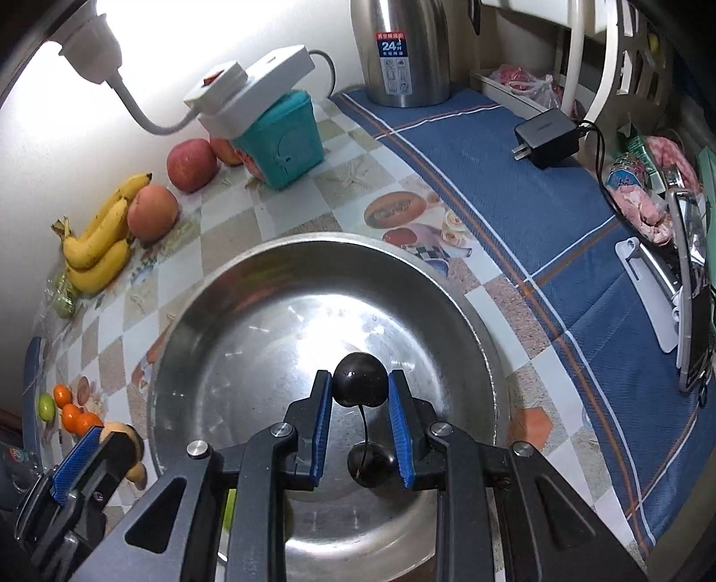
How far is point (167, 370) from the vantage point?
0.166 m

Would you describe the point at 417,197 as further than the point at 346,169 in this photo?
No

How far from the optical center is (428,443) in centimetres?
7.6

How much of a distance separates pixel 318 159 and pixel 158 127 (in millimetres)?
170

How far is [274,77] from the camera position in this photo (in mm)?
162

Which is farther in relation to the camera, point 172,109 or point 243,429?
point 172,109

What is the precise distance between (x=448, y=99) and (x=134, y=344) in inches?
19.76

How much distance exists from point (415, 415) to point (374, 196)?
0.631 feet

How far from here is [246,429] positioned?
166 mm

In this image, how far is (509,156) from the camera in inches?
8.86

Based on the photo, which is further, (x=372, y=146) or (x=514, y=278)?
(x=372, y=146)

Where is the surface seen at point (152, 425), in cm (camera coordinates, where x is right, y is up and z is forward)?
(-14.8, -8.5, 14.5)

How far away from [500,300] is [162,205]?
35.5 cm

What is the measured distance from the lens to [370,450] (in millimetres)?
131

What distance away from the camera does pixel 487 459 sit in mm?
69

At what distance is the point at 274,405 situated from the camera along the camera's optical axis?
17.0 cm

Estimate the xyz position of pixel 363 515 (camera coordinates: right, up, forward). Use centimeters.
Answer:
(0.4, -12.5, 13.1)

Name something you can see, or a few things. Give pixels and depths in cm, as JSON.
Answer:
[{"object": "blue cloth", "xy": [492, 178], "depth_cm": 21.4}, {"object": "dark cherry", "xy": [361, 378], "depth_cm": 11.9}]
